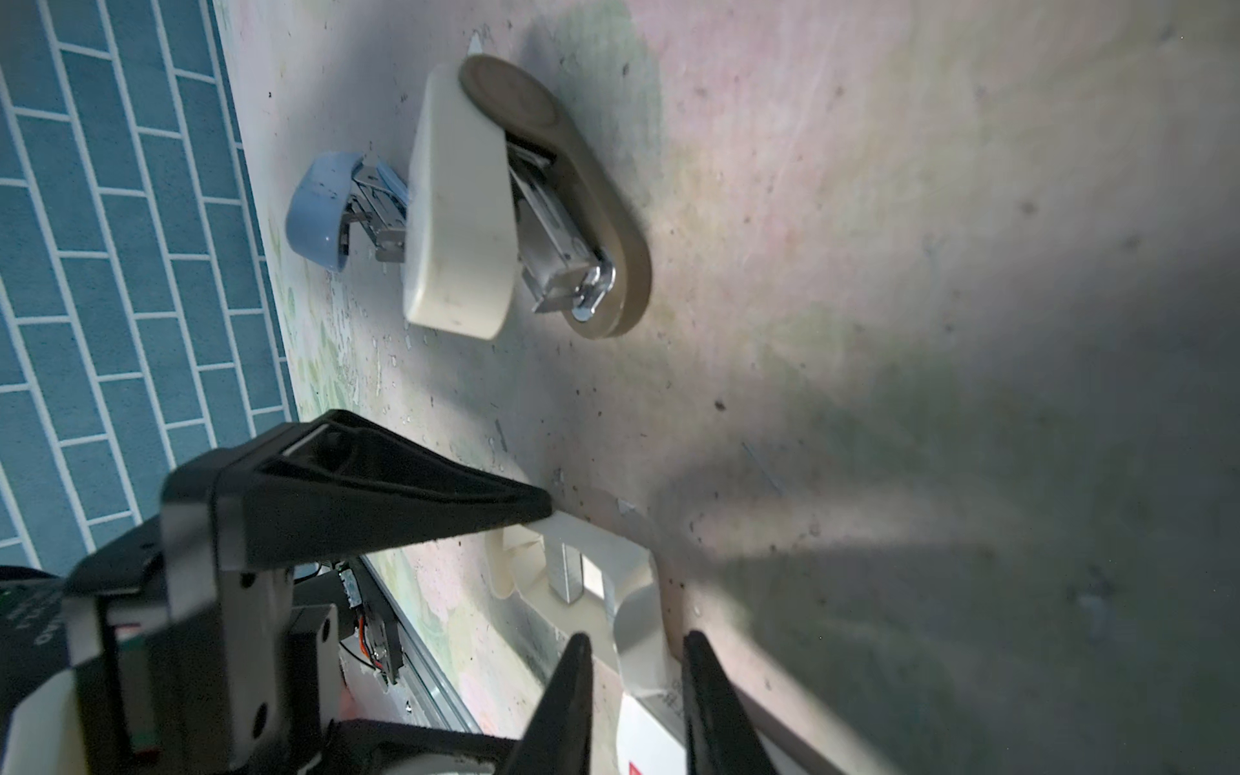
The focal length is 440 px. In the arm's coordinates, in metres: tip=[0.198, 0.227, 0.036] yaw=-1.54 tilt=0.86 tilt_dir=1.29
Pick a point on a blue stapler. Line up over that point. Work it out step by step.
Blue stapler: at (315, 208)
Where the gripper would land: (696, 603)
Gap right in the picture ≈ -0.141 m
Gap up in the picture ≈ 0.099 m
Picture right, in the arm's axes = (cos(yaw), sin(yaw)) = (cos(-1.54), sin(-1.54)) = (0.031, -1.000)
Picture up, in the arm's axes = (-sin(yaw), cos(yaw)) = (1.000, 0.031)
Move = gap right · picture right + gap up · picture up = -0.141 · (0.031, -1.000) + 0.099 · (1.000, 0.031) = (0.095, 0.144) m
Target = tip + move = (0.198, 0.227) + (0.095, 0.144) = (0.293, 0.371) m
Distance to move = √(0.095² + 0.144²) = 0.173 m
Lined up before moving (within 0.02 m)? 0.173 ≥ 0.02, so no
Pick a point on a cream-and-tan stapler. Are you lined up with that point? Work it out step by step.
Cream-and-tan stapler: at (470, 201)
Where the gripper would land: (696, 603)
Gap right in the picture ≈ -0.022 m
Gap up in the picture ≈ 0.087 m
Picture right, in the arm's axes = (cos(yaw), sin(yaw)) = (cos(-1.54), sin(-1.54)) = (0.031, -1.000)
Picture up, in the arm's axes = (-sin(yaw), cos(yaw)) = (1.000, 0.031)
Move = gap right · picture right + gap up · picture up = -0.022 · (0.031, -1.000) + 0.087 · (1.000, 0.031) = (0.086, 0.025) m
Target = tip + move = (0.198, 0.227) + (0.086, 0.025) = (0.284, 0.252) m
Distance to move = √(0.086² + 0.025²) = 0.090 m
Lined up (within 0.02 m)? 0.090 ≥ 0.02, so no
